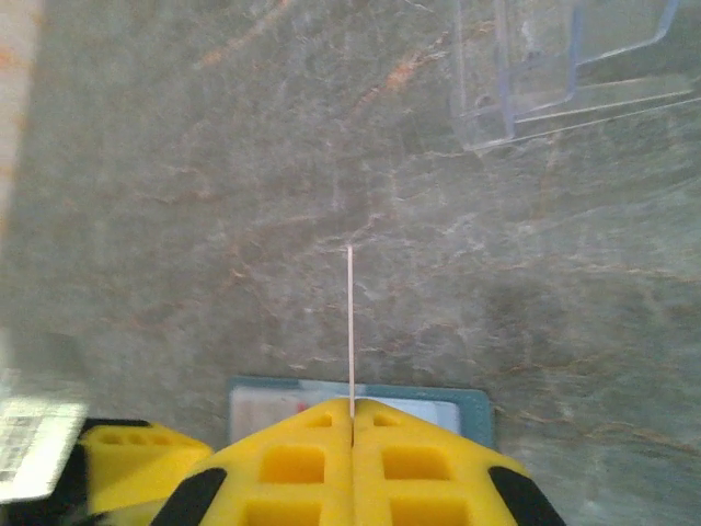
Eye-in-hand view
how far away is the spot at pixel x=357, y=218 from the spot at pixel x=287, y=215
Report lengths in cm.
approx 5.0 centimetres
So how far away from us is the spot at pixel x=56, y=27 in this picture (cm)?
Around 49.3 centimetres.
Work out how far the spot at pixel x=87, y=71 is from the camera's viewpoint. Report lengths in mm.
Depth: 432 millimetres.
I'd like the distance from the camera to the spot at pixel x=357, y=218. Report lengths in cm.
The camera is 22.0 centimetres from the spot at pixel x=357, y=218.
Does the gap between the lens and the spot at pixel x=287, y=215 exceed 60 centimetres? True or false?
false
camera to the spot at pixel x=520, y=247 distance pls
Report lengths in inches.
6.8 inches, roughly.
